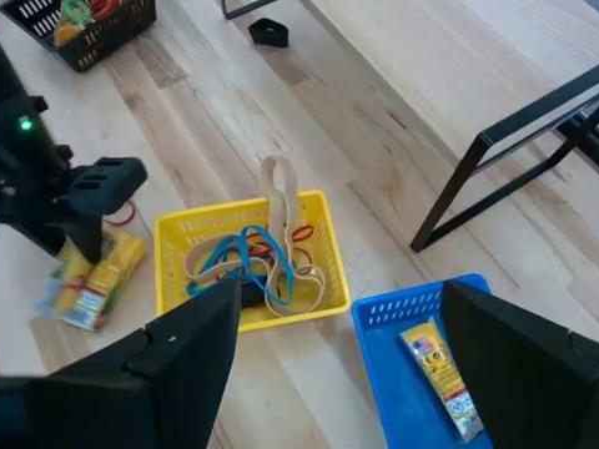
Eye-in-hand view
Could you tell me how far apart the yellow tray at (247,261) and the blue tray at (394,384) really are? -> The segment joining the yellow tray at (247,261) and the blue tray at (394,384) has a length of 16.6 centimeters.
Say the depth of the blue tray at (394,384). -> Seen from the camera, the blue tray at (394,384) lies at a depth of 34.3 centimeters.
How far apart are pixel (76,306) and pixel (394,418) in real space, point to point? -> The Euclidean distance from pixel (76,306) to pixel (394,418) measures 29.0 centimeters.
